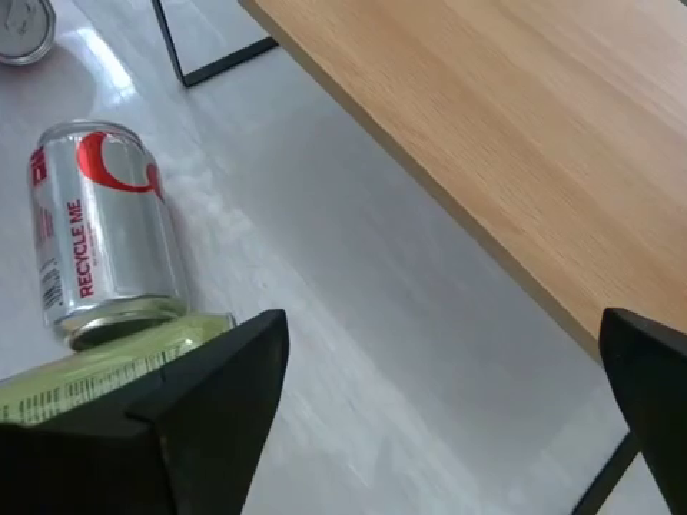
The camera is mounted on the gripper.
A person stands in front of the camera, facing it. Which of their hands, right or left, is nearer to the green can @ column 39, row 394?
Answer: right
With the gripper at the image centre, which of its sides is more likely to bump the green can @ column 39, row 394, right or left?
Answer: left
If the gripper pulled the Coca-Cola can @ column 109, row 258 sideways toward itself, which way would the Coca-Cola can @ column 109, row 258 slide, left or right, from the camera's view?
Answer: right
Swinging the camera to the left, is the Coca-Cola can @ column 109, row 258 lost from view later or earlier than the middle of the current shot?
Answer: later
